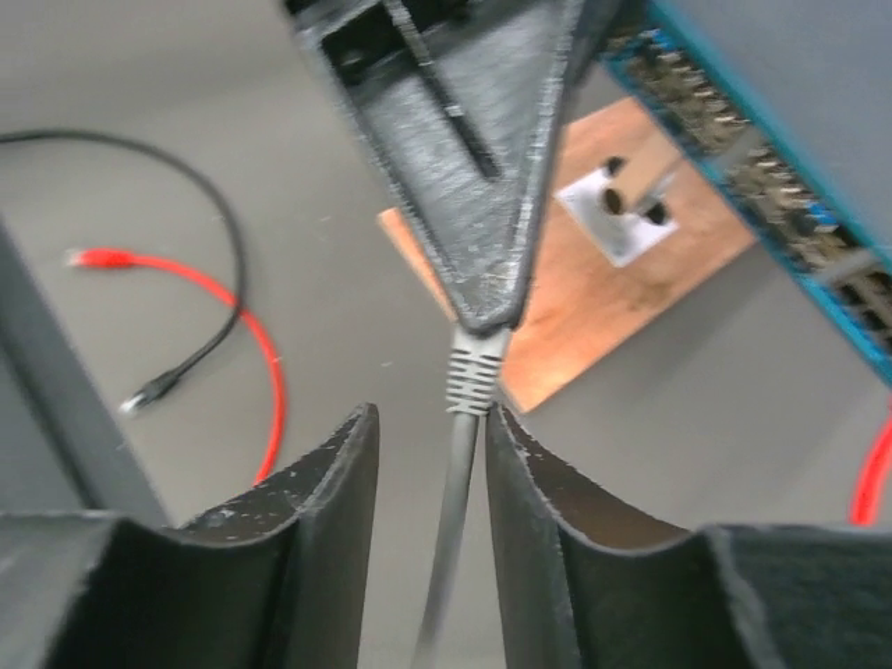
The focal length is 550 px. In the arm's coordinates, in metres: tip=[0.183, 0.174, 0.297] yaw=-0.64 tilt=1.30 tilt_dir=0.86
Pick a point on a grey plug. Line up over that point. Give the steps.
Grey plug: pixel (473, 374)
Spot straight below the gripper: (432, 413)
Gap right in the picture: about 0.006 m
Gap up in the picture: about 0.005 m
Picture right, in the arm's axes = (cos(yaw), sin(yaw)) = (cos(-0.64), sin(-0.64)) = (0.802, -0.597)
Picture up, in the arm's axes = (-sin(yaw), cos(yaw)) = (0.597, 0.802)
Move = gap right * picture right + gap up * picture up = 0.006 * (0.802, -0.597) + 0.005 * (0.597, 0.802) = (0.008, 0.000) m
Target = tip + move = (0.183, 0.174) + (0.008, 0.000) = (0.191, 0.174) m
Distance to move = sqrt(0.008^2 + 0.000^2) = 0.008 m
Lined up to begin with (within 0.02 m)? 0.008 < 0.02, so yes
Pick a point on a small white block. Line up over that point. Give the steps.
Small white block: pixel (623, 209)
Spot straight below the gripper: (432, 413)
Gap right in the picture: about 0.225 m
Gap up in the picture: about 0.266 m
Picture right, in the arm's axes = (cos(yaw), sin(yaw)) = (cos(-0.64), sin(-0.64)) = (0.802, -0.597)
Picture up, in the arm's axes = (-sin(yaw), cos(yaw)) = (0.597, 0.802)
Move = gap right * picture right + gap up * picture up = 0.225 * (0.802, -0.597) + 0.266 * (0.597, 0.802) = (0.339, 0.079) m
Target = tip + move = (0.183, 0.174) + (0.339, 0.079) = (0.522, 0.253) m
Distance to move = sqrt(0.339^2 + 0.079^2) = 0.348 m
Lined up to begin with (within 0.02 m)? 0.348 >= 0.02, so no
